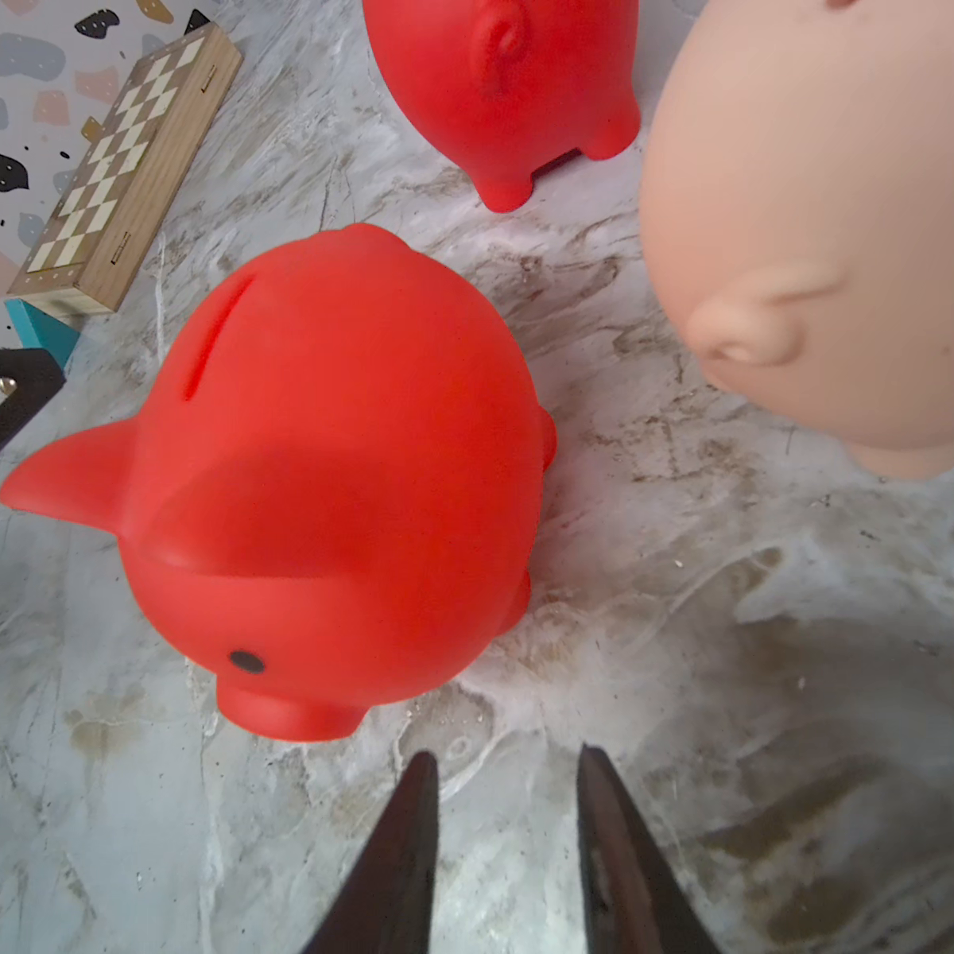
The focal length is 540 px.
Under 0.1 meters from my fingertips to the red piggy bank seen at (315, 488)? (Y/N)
Y
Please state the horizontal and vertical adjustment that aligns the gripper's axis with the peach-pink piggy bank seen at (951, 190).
0.059 meters to the right, 0.087 meters up
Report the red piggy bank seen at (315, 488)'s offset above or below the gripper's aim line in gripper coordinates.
0.040 meters up
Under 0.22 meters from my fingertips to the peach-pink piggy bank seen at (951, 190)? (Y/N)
Y
